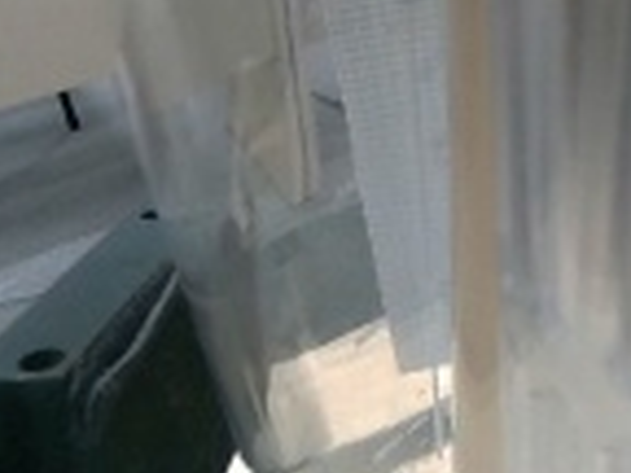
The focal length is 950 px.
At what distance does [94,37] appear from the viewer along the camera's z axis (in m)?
1.518

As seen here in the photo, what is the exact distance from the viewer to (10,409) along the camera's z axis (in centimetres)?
7.2

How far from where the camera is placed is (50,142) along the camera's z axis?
2109 millimetres

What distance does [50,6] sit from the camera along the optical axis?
1.469m

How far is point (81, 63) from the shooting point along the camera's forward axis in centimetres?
153.1
